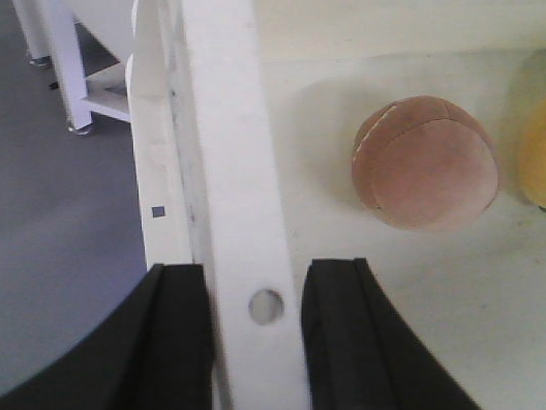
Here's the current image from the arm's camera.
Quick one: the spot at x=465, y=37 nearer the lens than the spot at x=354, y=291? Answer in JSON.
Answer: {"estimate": false}
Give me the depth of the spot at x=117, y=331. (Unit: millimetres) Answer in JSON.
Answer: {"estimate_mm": 82}
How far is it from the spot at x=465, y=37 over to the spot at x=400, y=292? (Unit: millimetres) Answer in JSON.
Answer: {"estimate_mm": 180}
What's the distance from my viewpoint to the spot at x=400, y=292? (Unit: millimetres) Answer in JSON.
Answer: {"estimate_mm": 341}
